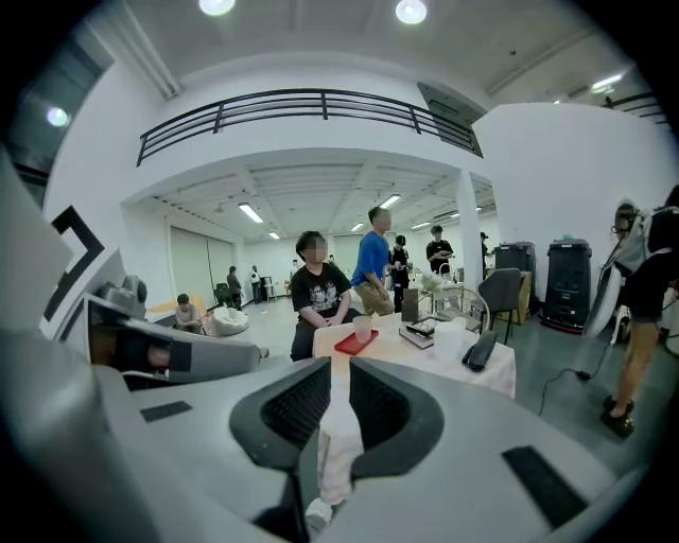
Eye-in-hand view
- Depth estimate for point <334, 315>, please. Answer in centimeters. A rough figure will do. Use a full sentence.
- From where the picture was taken, point <334, 315> is about 122cm away.
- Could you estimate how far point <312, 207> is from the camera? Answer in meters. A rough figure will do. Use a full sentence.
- Point <312, 207> appears at a camera distance of 3.89m.
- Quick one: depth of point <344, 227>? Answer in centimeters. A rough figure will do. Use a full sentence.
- Point <344, 227> sits 555cm from the camera.
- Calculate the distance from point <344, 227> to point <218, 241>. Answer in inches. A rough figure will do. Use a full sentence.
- Taking depth into account, point <344, 227> and point <218, 241> are 165in apart.
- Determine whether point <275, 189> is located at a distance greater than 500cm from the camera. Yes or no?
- No.
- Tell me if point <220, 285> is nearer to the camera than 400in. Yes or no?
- Yes.
